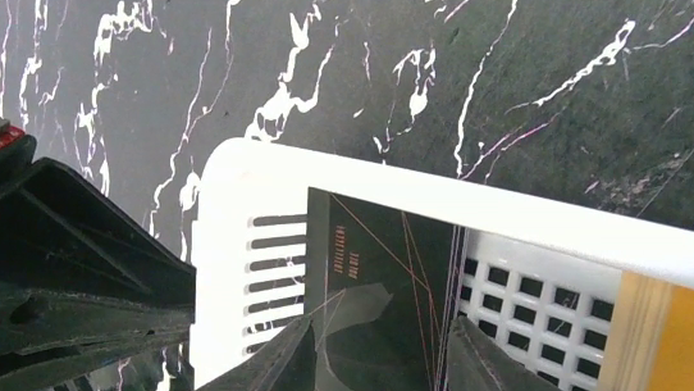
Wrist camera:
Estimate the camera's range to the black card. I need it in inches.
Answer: It's 6.4 inches away.
